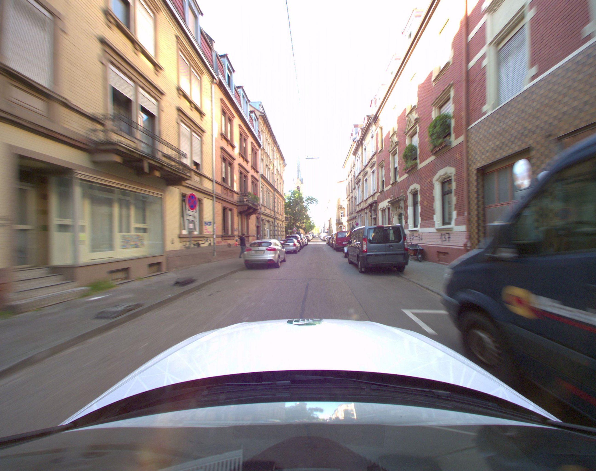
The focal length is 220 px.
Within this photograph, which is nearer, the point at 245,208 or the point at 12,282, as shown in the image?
the point at 12,282

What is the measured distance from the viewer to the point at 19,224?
4750 millimetres

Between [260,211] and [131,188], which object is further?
[260,211]

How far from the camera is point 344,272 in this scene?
917 cm

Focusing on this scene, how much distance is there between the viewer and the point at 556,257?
1.61 meters

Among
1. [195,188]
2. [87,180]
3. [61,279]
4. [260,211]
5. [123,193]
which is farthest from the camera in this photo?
[260,211]

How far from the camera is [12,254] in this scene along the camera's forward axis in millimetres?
4617

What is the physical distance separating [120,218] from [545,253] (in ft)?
34.7

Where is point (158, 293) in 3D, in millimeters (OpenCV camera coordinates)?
(-3929, 1602, 6079)

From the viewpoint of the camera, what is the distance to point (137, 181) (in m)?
7.84

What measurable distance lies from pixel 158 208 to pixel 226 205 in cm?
655

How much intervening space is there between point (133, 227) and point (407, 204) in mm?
14349

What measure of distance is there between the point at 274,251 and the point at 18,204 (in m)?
7.92

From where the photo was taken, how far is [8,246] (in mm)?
4547

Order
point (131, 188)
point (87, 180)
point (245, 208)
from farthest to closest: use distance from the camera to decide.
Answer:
point (245, 208) > point (131, 188) > point (87, 180)

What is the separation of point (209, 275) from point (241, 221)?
12.1m

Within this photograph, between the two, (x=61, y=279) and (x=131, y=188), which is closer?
(x=61, y=279)

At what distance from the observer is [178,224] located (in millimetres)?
10111

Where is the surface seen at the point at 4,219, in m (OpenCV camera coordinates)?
(-5.97, -0.30, 4.46)

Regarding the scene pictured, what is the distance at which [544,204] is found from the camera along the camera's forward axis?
175cm

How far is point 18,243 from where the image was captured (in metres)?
4.70

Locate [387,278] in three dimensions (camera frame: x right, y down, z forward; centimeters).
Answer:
(305, 156, 798)

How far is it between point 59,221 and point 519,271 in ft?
30.9
